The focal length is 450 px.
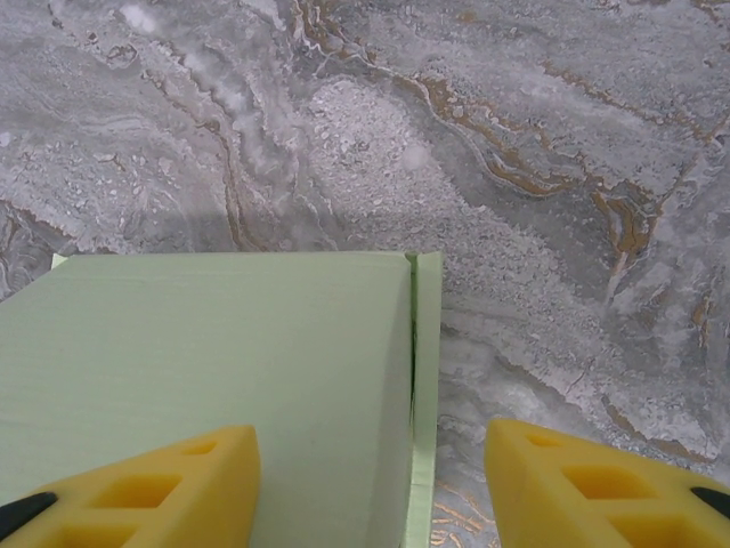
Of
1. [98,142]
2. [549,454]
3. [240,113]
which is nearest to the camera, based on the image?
[549,454]

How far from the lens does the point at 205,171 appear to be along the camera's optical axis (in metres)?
0.23

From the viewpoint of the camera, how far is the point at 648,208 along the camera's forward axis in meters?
0.18

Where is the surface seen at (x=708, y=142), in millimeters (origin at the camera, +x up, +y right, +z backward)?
(53, 137, -176)

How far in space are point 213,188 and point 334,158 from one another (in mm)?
67

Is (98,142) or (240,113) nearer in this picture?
(240,113)

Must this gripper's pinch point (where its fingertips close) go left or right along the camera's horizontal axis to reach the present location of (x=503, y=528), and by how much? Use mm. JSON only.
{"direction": "right", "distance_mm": 25}

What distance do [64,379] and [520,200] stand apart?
0.18 meters

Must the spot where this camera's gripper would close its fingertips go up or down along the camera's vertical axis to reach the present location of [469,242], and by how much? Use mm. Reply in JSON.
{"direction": "up", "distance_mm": 49}

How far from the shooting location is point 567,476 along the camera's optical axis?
7.0 cm

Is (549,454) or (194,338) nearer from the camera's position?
(549,454)

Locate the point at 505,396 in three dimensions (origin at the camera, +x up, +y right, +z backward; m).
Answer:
(-0.049, 0.056, -0.178)

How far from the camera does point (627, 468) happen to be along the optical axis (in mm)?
69

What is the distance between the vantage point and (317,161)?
0.719 ft

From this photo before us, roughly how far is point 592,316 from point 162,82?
25.6 centimetres

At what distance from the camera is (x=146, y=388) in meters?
0.12

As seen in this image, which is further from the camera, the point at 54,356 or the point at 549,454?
the point at 54,356

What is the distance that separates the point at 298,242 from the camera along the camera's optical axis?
0.701ft

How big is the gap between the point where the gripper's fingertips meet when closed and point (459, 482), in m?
0.10

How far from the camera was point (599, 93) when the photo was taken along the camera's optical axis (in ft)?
0.63

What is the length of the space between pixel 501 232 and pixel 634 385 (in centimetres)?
7.8

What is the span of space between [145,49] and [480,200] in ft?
0.72

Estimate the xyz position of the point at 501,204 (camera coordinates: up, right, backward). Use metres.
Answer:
(0.030, 0.058, -0.193)

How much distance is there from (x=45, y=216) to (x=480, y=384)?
259 millimetres

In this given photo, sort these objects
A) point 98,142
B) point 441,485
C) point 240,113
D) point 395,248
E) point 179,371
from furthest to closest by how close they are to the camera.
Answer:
point 98,142, point 240,113, point 395,248, point 441,485, point 179,371

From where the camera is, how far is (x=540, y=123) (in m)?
0.20

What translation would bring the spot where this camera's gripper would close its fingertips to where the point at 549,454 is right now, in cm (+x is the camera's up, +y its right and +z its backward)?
(0.5, 2.9, 2.0)
